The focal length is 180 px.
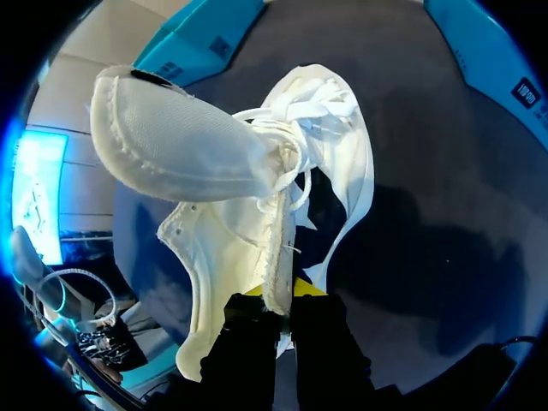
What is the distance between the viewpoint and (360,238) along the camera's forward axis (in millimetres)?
171

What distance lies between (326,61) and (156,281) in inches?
21.52

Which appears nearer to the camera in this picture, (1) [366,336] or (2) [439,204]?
(2) [439,204]

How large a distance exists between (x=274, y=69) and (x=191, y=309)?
439 millimetres

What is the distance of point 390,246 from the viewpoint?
158 mm

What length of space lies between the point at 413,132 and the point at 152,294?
0.608 m

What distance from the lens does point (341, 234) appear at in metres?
0.169

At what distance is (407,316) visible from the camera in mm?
143

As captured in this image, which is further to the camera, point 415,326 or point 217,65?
point 217,65

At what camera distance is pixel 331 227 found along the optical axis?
181mm

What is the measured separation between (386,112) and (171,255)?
40.9 centimetres

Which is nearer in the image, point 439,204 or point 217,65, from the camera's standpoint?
point 439,204

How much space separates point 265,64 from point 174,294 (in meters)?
0.464

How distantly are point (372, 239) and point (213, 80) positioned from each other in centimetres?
37.9

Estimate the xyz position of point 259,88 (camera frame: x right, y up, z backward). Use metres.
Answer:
(-0.039, 0.181, -0.221)

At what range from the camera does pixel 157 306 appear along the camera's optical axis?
0.337 m

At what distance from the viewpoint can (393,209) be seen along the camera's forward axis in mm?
158

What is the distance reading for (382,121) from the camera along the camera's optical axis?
160 millimetres

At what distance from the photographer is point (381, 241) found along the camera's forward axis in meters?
0.162

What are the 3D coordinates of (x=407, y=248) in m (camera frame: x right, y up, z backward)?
(0.123, -0.039, -0.151)

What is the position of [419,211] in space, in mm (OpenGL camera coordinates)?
(136, 0, -146)
